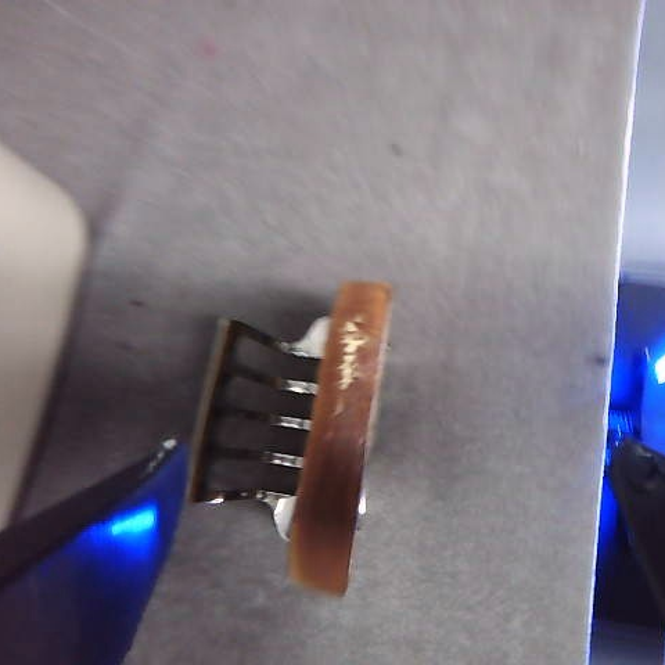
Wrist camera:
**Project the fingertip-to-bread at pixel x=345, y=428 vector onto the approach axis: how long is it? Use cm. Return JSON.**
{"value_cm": 4.6}

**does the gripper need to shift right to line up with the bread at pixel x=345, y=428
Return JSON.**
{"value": false}

